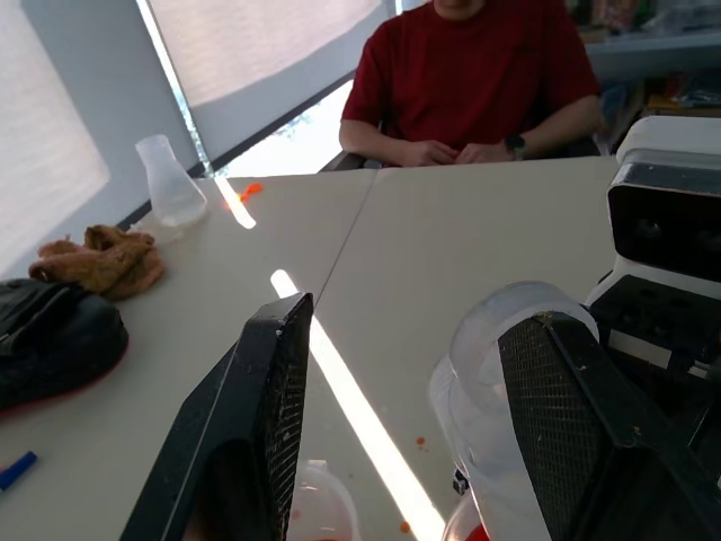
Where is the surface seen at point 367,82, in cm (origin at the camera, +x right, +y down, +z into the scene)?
(1.5, -46.7, 110.8)

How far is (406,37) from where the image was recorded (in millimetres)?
1058

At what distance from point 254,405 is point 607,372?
2.17 inches

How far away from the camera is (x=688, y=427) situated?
0.131 m

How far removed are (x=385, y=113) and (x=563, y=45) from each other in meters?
0.431

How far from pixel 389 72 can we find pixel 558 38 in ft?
1.264

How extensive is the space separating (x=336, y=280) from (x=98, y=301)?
10.68 inches

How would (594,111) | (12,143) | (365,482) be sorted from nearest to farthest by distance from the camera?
1. (365,482)
2. (12,143)
3. (594,111)

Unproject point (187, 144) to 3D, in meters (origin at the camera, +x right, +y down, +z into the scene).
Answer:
(-0.455, -0.327, 1.158)

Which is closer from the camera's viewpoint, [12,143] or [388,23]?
[12,143]

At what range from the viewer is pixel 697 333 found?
0.144m

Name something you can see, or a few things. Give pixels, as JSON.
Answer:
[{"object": "plunger", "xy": [492, 367]}]

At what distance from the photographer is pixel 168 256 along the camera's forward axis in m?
0.673

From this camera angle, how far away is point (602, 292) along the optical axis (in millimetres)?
174

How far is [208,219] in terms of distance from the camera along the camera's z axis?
2.463 feet

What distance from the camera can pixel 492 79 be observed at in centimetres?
99.9

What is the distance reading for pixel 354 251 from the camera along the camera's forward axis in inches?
23.38

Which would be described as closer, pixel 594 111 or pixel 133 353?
pixel 133 353
